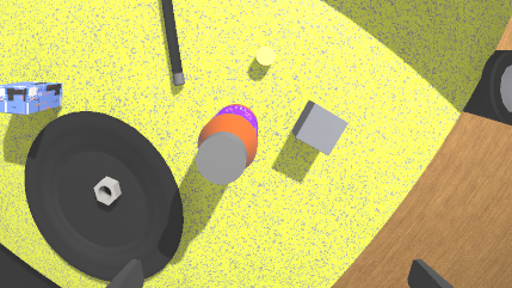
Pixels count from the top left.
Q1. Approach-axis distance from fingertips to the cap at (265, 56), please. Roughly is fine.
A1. about 19 centimetres

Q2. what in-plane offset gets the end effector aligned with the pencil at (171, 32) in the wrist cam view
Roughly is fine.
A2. 9 centimetres to the left, 12 centimetres up

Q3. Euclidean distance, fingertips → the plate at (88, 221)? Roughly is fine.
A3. about 31 centimetres

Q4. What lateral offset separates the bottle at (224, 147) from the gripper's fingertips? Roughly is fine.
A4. 3 centimetres to the left

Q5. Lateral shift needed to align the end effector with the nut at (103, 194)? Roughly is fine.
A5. 18 centimetres to the left

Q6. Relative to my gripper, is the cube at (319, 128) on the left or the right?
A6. right

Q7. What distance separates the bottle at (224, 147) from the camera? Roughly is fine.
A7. about 17 centimetres

